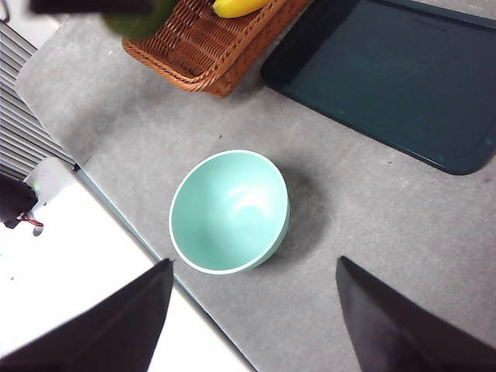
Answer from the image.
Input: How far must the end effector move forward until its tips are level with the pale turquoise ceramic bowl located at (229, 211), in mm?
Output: About 236 mm, forward only.
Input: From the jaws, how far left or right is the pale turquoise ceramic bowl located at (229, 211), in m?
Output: About 0.028 m left, I think.
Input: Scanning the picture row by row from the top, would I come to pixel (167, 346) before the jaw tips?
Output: No.
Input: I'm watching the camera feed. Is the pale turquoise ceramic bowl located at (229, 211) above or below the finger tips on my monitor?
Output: In the picture, the pale turquoise ceramic bowl located at (229, 211) is above the finger tips.
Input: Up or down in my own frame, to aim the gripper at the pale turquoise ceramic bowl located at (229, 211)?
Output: Move the gripper down.
